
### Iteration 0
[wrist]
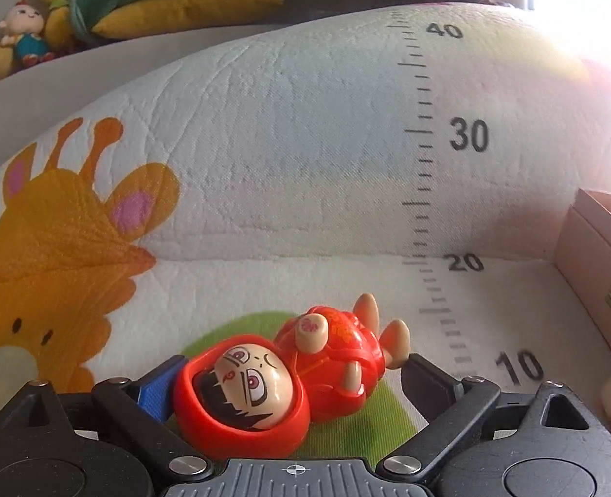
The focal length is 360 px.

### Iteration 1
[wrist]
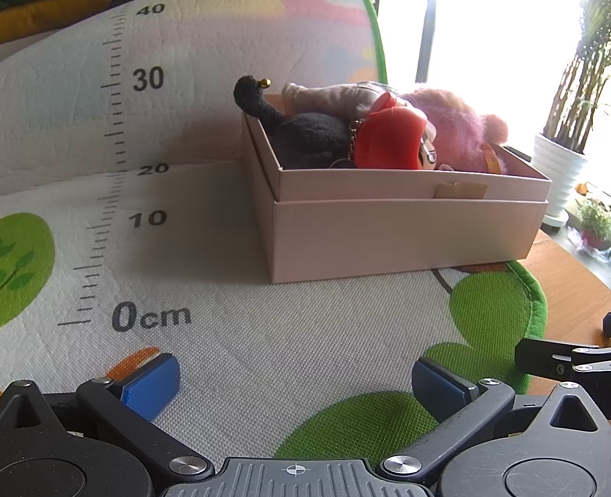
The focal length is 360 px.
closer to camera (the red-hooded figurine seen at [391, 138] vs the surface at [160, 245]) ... The red-hooded figurine seen at [391, 138].
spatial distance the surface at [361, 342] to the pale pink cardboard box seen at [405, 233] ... 2.7 in.
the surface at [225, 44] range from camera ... 12.8 in.
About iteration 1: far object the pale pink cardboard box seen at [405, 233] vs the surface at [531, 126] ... The surface at [531, 126].
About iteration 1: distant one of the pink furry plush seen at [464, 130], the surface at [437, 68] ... The surface at [437, 68].
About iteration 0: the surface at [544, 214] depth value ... 9.6 in.
